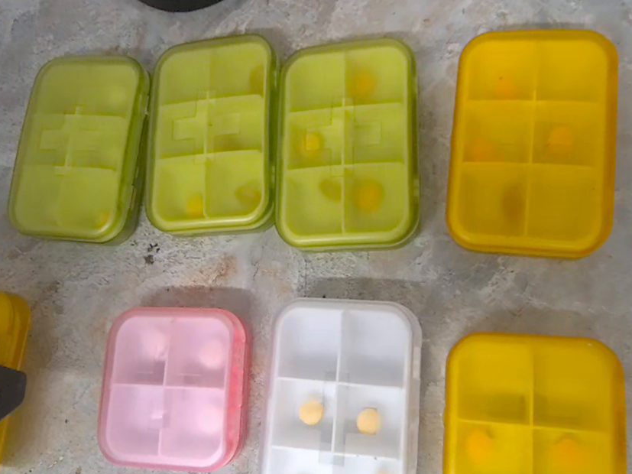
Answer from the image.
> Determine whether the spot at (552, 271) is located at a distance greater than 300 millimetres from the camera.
nope
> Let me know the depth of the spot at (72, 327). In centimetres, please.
I'd estimate 30.0 centimetres.
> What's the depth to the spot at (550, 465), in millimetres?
The depth is 198 millimetres.
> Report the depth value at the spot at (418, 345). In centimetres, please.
22.8 centimetres.
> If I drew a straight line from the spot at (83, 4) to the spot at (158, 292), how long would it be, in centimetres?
Around 18.7 centimetres.
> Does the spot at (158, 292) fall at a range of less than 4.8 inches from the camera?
nope
